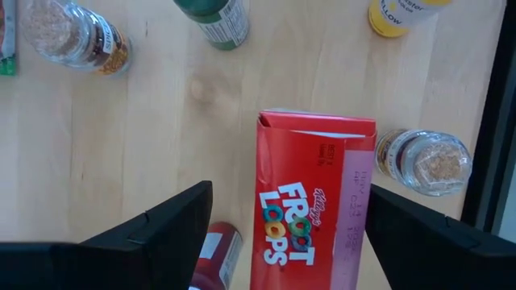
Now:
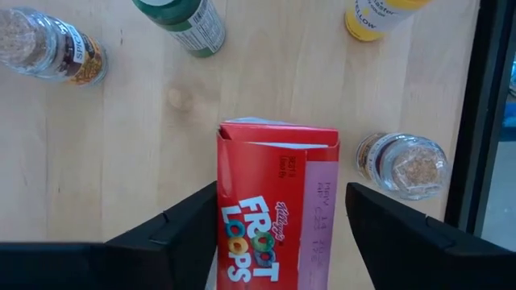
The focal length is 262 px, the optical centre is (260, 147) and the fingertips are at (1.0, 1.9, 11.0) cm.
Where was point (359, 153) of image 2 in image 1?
[378, 148]
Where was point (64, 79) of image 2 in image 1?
[93, 69]
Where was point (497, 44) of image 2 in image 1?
out of view
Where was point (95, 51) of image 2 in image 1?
[122, 42]
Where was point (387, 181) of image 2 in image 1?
[408, 176]
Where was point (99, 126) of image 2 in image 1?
[123, 115]
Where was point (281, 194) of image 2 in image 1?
[319, 181]
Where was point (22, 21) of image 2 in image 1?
[58, 11]
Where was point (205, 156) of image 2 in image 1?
[225, 148]
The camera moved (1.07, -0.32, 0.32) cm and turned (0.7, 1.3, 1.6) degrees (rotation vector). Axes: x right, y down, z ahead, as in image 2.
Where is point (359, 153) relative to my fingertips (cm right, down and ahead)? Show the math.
In image 1: (378, 148)
Lens distortion: small
Without the rotation = (378, 148) rotated by (-0.7, -1.3, -1.6) degrees = (371, 148)
Parallax in x = 371 − 359 = 12 px
Pixels from centre = 371 − 260 = 111 px
Depth = (focal length × move right − pixels from centre × move ahead) / parallax = (262 × 1.07 − 111 × 0.32) / 12 = (280.34 − 35.52) / 12 = 244.82 / 12 = 20.4 cm
Right of the camera = (x − centre x) × depth / focal length = (359 − 260) × 20.4 / 262 = 7.7 cm
Down from the camera = (y − centre y) × depth / focal length = (153 − 147) × 20.4 / 262 = 0.5 cm
From the fingertips = (right, down, depth) − fingertips = (7.7, 0.5, 20.4) − (1.0, 1.9, 11.0) = (6.7, -1.4, 9.4) cm
Between the fingers? no
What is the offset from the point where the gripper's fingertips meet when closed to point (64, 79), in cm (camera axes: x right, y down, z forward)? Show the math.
In image 1: (93, 69)
Lens distortion: small
Without the rotation = (93, 69) rotated by (-0.7, -1.3, -1.6) degrees = (83, 76)
Parallax in x = 83 − 64 = 19 px
Pixels from centre = 83 − 260 = -177 px
Depth = (focal length × move right − pixels from centre × move ahead) / parallax = (262 × 1.07 − (-177) × 0.32) / 19 = (280.34 − (-56.64)) / 19 = 336.98 / 19 = 17.7 cm
Right of the camera ≈ -13.4 cm
Down from the camera ≈ -4.7 cm
From the fingertips = (right, down, depth) − fingertips = (-13.4, -4.7, 17.7) − (1.0, 1.9, 11.0) = (-14.4, -6.6, 6.7) cm
Between the fingers? no
